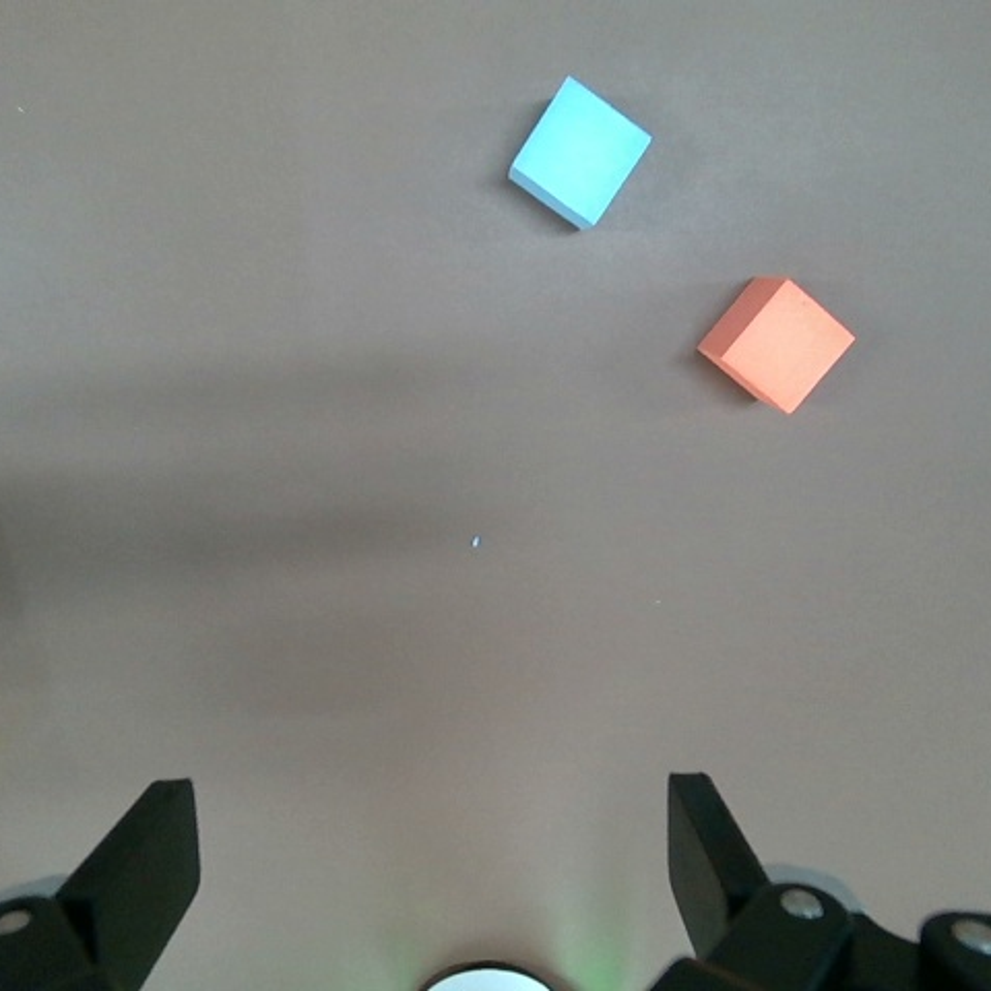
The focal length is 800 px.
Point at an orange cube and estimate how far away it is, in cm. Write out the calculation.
Location: (777, 341)
Endpoints: (732, 305), (821, 379)
Size in pixels = √((821 - 732)² + (379 - 305)²) = 116 px
True size ≈ 7.6 cm
Depth = focal length × true size / size in pixels = 800 × 7.6 / 116 = 52.4 cm
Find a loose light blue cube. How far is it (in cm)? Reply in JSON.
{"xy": [579, 149], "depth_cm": 46.2}
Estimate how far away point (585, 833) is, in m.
0.661
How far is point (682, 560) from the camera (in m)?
0.596
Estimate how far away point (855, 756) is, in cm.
64.4
